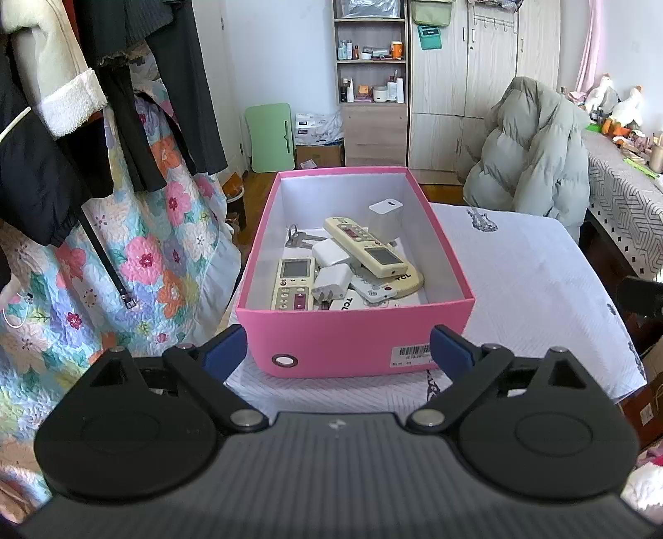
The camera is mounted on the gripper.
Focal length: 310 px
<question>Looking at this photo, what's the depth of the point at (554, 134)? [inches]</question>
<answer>30 inches</answer>
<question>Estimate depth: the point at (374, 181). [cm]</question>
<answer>48 centimetres</answer>
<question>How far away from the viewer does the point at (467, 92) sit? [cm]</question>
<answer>177 centimetres</answer>
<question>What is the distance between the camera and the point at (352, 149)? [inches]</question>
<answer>86 inches</answer>
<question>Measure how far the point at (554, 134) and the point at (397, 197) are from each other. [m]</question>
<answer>0.72 metres</answer>
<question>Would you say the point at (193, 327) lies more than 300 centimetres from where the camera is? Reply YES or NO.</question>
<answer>NO</answer>
